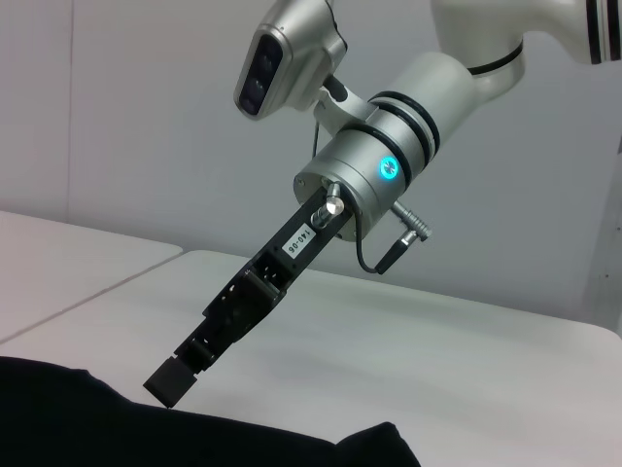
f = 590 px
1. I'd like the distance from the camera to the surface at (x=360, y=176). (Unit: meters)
0.383
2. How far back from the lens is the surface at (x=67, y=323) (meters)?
0.558
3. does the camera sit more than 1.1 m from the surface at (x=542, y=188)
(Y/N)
N
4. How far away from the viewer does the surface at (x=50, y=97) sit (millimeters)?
869
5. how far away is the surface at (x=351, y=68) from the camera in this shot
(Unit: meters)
0.768
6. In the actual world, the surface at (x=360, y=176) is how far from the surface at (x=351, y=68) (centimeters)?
42.5
